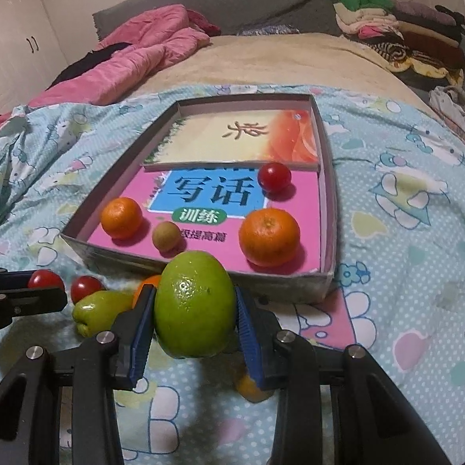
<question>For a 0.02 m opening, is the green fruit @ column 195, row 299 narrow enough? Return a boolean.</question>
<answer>false</answer>
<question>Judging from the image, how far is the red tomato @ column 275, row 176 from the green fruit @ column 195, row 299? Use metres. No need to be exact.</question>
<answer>0.14 m</answer>
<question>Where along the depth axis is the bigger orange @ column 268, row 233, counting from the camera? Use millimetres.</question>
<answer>145 mm</answer>
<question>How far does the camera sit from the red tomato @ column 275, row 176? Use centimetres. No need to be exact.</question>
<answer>20 cm</answer>
